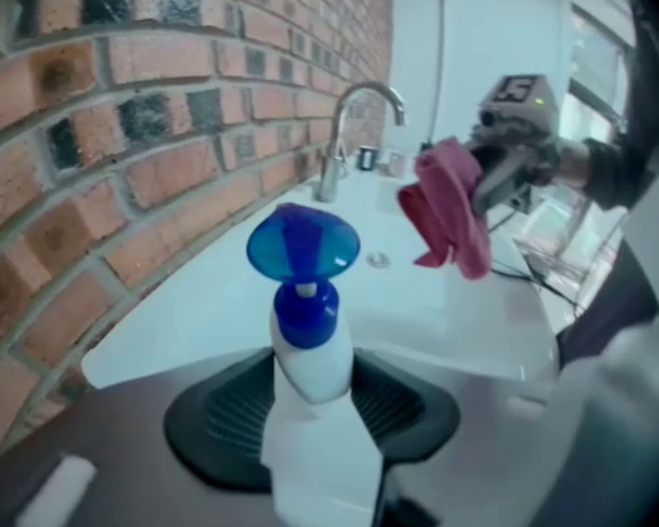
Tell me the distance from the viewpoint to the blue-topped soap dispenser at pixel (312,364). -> About 8.3 cm
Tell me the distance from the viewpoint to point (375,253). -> About 33.4 cm
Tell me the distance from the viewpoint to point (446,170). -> About 13.1 cm
